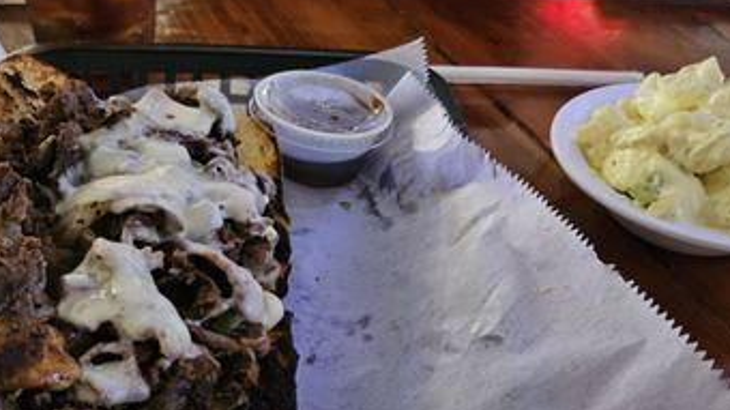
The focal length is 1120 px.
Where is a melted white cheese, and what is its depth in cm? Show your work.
Pixel: (170, 198)
Endpoints: (69, 194), (265, 205)
Size in pixels = sqrt((265 - 69)^2 + (205 - 194)^2) = 196 px
Actual size: about 7.6 cm
Depth = focal length * actual size / size in pixels = 1120 * 7.6 / 196 = 43.4 cm
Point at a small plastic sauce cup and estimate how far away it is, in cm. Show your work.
Pixel: (323, 123)
Endpoints: (252, 95), (378, 144)
Size in pixels = sqrt((378 - 252)^2 + (144 - 95)^2) = 135 px
Actual size: about 6.6 cm
Depth = focal length * actual size / size in pixels = 1120 * 6.6 / 135 = 54.8 cm
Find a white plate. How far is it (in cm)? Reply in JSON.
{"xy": [679, 228], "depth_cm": 47.4}
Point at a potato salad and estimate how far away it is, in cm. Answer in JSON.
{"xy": [711, 153], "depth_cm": 48.9}
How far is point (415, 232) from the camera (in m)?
0.519
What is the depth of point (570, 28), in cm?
70.4
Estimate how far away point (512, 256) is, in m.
0.477
